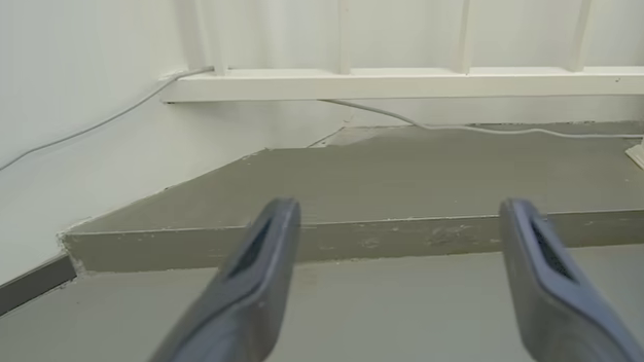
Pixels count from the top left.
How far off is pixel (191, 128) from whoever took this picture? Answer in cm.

86.4 centimeters

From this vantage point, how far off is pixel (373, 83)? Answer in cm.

79.9 centimeters

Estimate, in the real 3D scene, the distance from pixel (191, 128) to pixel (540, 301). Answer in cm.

83.6 centimeters

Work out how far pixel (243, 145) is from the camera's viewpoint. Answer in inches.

37.9 inches

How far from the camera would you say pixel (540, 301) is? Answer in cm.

7.2 centimeters

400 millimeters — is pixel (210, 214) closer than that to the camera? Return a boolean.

false

